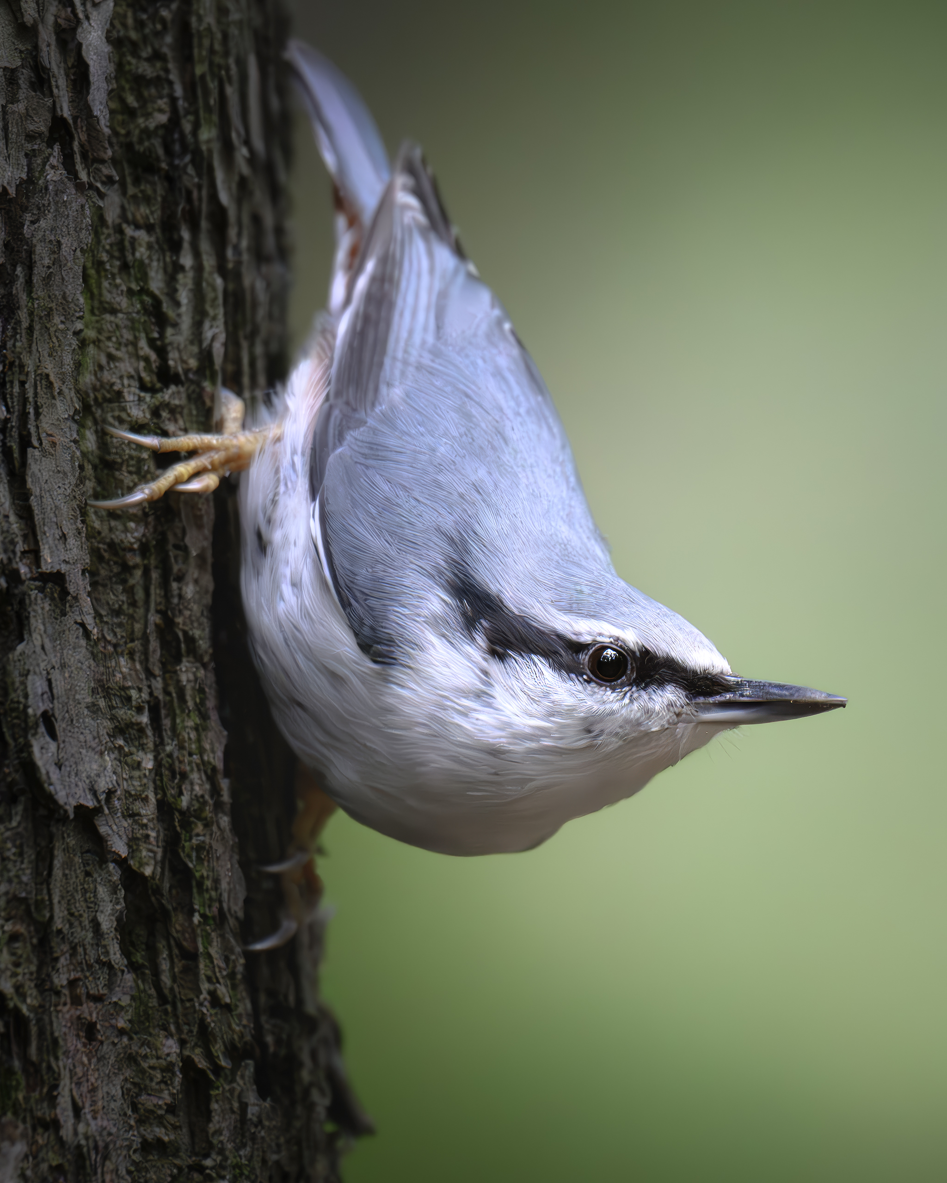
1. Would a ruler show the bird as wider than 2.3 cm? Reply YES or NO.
YES
